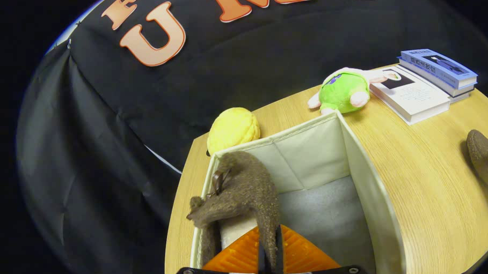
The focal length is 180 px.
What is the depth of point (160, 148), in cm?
89.3
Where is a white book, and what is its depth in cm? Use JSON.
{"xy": [410, 93], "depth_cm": 32.1}
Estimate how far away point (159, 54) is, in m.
0.489
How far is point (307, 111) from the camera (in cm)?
52.0
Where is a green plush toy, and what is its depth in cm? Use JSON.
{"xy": [346, 91], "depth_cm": 33.3}
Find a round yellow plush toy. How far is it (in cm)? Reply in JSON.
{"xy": [233, 128], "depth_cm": 43.7}
